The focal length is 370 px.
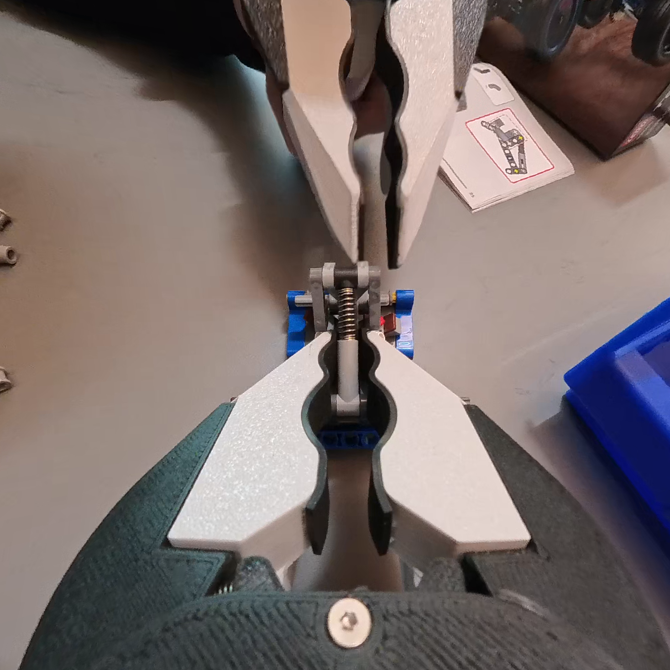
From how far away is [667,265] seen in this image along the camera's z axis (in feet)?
0.78

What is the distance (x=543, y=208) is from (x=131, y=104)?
10.89 inches

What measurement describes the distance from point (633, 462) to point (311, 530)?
0.14 meters

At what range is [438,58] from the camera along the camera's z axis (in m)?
0.15

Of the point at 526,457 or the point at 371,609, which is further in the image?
the point at 526,457

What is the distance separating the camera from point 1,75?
0.25 metres

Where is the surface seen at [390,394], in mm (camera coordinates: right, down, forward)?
(15, 16, 96)

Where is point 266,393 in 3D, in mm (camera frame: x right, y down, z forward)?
(-18, 16, 97)

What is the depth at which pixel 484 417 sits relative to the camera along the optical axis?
88 millimetres

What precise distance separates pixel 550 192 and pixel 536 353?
135mm

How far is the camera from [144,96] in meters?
0.26

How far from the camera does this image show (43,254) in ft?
0.62

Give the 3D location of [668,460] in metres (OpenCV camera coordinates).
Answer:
(0.121, 0.046, 0.125)

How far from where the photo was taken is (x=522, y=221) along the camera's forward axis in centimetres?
24.3

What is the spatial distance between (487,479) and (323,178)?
118mm

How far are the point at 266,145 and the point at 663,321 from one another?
9.15 inches

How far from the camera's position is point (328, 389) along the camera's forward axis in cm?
10.4

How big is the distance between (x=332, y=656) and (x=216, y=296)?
16.8cm

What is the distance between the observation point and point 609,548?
5.8 cm
